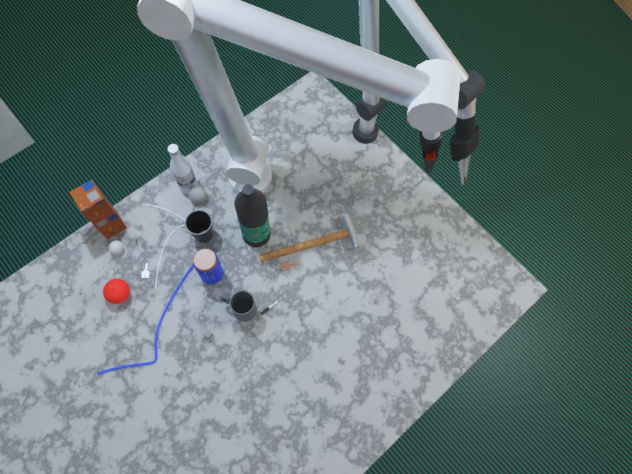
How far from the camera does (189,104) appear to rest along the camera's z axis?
2.803 metres

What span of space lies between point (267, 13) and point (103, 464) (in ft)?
3.917

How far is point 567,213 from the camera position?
8.673 feet

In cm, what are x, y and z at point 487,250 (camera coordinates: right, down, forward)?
(54.2, 4.4, 161.5)

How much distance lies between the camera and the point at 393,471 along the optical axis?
7.097ft

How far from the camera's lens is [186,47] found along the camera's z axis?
3.546 ft

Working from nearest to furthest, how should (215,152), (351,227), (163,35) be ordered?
(163,35) → (351,227) → (215,152)

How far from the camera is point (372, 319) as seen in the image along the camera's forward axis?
4.985 feet

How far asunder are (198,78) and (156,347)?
0.763m

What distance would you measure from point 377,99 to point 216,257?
2.243ft

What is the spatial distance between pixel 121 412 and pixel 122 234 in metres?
0.532

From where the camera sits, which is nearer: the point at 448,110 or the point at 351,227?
the point at 448,110

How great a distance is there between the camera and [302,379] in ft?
4.752

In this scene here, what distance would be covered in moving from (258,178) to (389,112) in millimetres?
1504

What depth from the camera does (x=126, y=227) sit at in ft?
5.212

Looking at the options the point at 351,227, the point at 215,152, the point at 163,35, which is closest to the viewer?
the point at 163,35

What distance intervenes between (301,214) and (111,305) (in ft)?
2.082

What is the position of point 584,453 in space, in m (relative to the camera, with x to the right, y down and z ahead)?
(1.172, 0.945, 2.217)

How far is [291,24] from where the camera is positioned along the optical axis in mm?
1027

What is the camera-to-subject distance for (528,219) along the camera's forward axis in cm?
262.3

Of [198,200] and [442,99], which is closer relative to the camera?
[442,99]

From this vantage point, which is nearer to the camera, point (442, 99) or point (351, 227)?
point (442, 99)

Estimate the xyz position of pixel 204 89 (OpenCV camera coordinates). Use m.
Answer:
(-0.265, -0.349, 1.207)
